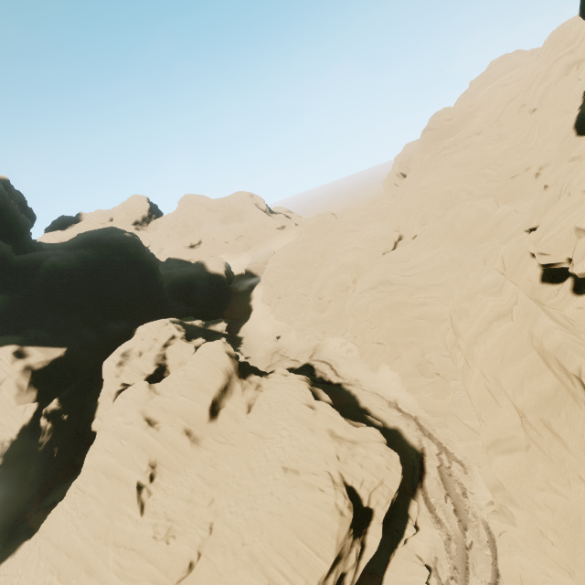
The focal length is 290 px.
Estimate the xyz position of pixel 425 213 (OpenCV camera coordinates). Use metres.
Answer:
(16.91, -10.05, 37.19)

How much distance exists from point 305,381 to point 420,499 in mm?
12988

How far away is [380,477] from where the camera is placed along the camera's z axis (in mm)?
19438

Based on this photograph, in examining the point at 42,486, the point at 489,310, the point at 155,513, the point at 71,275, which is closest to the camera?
the point at 489,310

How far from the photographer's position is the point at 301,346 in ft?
150

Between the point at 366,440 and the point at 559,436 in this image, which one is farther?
the point at 366,440

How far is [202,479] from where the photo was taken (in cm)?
1975

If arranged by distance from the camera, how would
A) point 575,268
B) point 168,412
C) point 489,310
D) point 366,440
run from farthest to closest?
point 168,412 > point 366,440 > point 489,310 > point 575,268

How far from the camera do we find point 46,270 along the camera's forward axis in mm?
47750

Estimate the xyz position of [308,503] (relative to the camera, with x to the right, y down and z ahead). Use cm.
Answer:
(91, 1204, 1672)

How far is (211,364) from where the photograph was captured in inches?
1091

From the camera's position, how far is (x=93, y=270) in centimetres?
5259

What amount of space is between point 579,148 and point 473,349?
9.78 m

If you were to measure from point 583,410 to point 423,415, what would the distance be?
21.4m

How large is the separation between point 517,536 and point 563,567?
1433 millimetres

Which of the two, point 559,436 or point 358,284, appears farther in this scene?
point 358,284

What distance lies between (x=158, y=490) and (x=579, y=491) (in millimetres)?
21666

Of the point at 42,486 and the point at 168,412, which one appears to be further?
the point at 42,486

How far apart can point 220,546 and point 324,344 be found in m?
30.0

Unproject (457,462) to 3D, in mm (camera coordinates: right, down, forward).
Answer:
(12568, 12916, 22281)

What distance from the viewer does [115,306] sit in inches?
2045

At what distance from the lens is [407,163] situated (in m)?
49.6

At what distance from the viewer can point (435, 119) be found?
41219 millimetres
